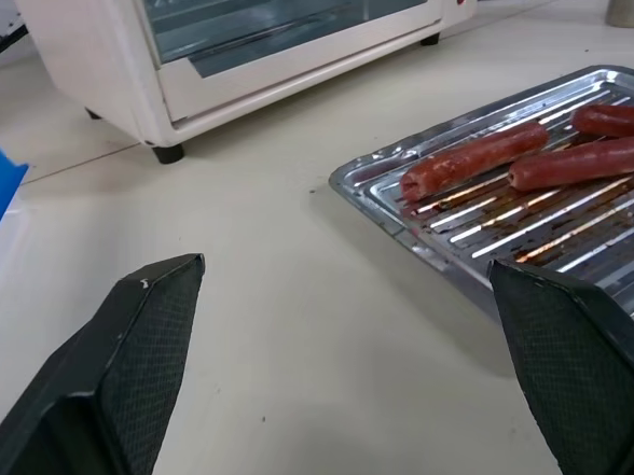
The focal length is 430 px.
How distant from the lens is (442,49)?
1.331 ft

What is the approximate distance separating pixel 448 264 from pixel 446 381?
0.056 meters

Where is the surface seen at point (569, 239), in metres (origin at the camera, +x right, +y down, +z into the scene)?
(0.109, 0.001, 0.183)

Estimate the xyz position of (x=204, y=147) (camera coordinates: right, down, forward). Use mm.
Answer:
(-80, -65, 304)

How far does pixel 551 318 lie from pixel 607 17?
0.482 m

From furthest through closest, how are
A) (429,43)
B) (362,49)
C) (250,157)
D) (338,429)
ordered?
(429,43) > (362,49) > (250,157) > (338,429)

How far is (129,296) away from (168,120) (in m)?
0.215

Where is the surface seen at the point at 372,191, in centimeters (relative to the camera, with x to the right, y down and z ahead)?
(3.0, -2.5, 22.8)

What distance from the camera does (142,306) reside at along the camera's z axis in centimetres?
6.9

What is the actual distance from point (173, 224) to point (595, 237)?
206mm

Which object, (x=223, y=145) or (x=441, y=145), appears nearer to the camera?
(x=441, y=145)

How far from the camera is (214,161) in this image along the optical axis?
0.285m

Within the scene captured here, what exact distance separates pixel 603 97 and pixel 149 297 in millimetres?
314

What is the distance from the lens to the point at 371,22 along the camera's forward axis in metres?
0.338

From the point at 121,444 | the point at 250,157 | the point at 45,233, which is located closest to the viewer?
the point at 121,444

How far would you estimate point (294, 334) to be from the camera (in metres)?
0.164

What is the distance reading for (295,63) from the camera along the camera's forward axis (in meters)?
0.306

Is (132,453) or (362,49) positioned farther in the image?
(362,49)

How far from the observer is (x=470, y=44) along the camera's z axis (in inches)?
16.06

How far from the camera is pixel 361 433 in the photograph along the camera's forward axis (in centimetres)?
13.0

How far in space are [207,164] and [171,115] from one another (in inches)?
1.49

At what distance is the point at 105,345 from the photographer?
6.2cm

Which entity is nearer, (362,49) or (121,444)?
(121,444)
